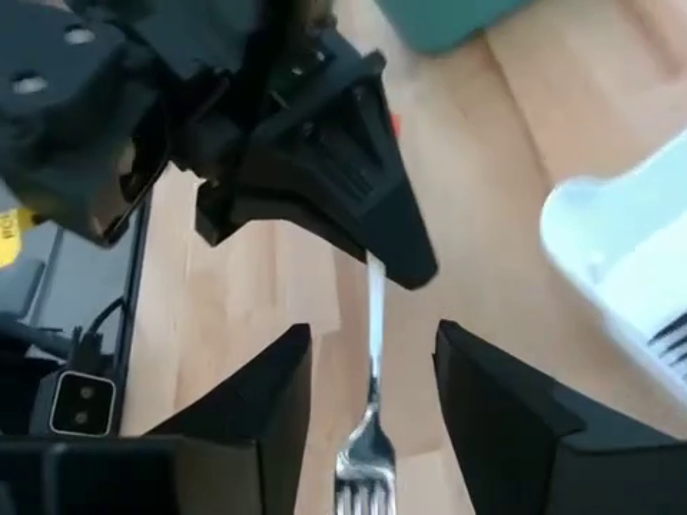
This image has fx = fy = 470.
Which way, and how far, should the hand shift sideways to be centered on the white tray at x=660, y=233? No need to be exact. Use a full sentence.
Centering the tool tip on the white tray at x=660, y=233 calls for a sideways translation of 0.14 m to the right.
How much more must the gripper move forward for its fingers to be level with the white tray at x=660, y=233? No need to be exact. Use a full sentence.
Along the gripper's pointing direction, the white tray at x=660, y=233 lies ahead of the fingertips by 0.10 m.
